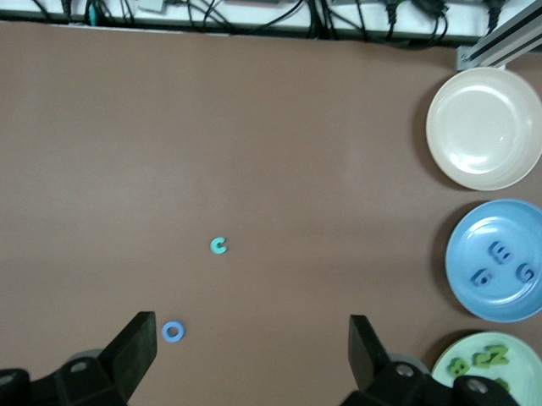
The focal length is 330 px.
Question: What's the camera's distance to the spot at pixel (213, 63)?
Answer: It's 52.4cm away.

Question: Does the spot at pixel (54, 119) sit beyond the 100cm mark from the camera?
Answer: no

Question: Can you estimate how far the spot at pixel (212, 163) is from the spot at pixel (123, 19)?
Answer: Estimated: 27.5cm.

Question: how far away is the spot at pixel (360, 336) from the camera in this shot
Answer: Depth: 12.9cm.

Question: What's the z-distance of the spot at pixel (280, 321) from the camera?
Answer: Approximately 52.7cm.

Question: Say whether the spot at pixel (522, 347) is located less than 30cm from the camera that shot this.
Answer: no

